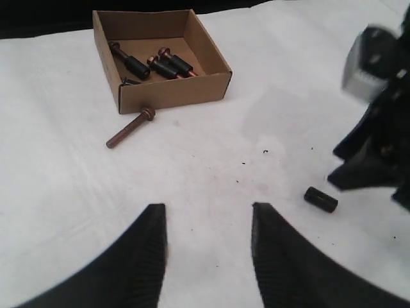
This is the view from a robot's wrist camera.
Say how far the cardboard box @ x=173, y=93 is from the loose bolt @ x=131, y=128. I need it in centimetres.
6.9 centimetres
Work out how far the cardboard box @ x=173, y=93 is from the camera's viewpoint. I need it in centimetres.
39.6 centimetres
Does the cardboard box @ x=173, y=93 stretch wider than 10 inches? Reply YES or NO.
NO
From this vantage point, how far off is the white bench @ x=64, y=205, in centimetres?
30.7 centimetres
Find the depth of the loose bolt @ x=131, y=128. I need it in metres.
0.374 metres
